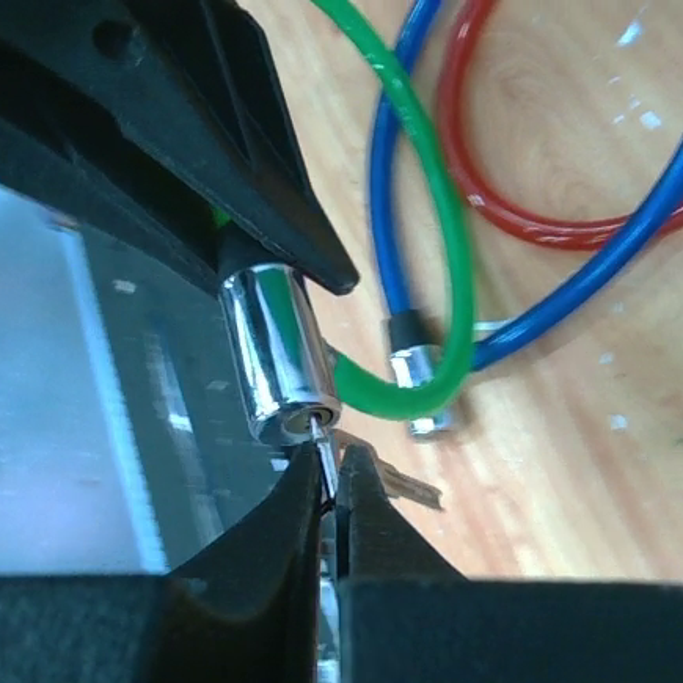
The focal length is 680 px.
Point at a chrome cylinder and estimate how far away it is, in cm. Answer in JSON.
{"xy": [286, 380], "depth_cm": 15.1}
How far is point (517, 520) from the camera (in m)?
0.294
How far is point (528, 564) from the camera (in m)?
0.289
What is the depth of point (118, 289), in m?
0.485
